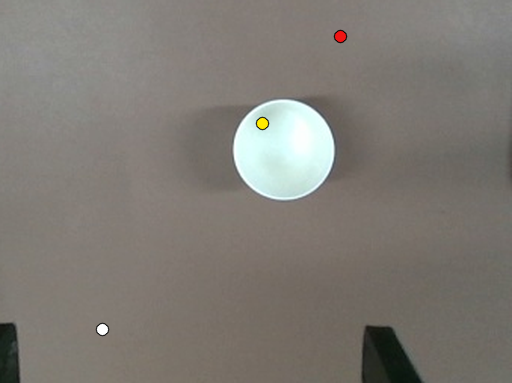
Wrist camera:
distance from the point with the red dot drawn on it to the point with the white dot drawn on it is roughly 35.2 centimeters
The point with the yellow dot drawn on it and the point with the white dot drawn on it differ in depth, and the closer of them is the point with the yellow dot drawn on it.
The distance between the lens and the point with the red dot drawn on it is 51.0 centimeters.
